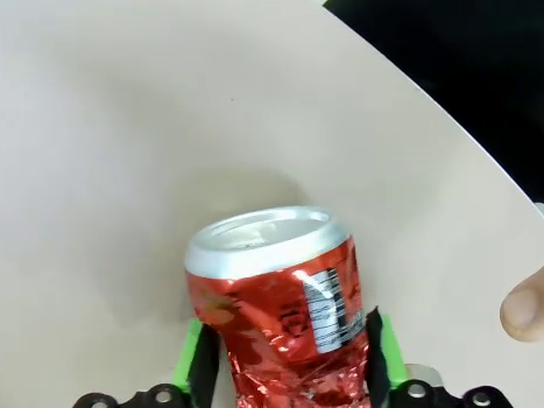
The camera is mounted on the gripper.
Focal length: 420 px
1. What's farther from the viewpoint: the spot at <485, 393> or the spot at <373, 120>?
the spot at <373, 120>
2. Find the depth of the crumpled red can at pixel <284, 326>. Round it.
4 inches
3. Is the distance from the camera to the spot at <185, 201> smaller than the distance from the camera to the spot at <220, 317>? (yes/no)
no
4. I'd like to know the distance between the crumpled red can at pixel <284, 326> and the counter at pixel <40, 118>. Round it.
4 inches
5. At what distance from the camera does the spot at <6, 396> appear? Round it.
5 inches
6. what is distance of the counter at pixel <40, 118> to the camera
Round it.
5 inches
7. Give me the depth of the spot at <359, 386>. Round it.
5 inches
8. how far apart the spot at <220, 317> and the spot at <359, 386>
Round it.
2 inches
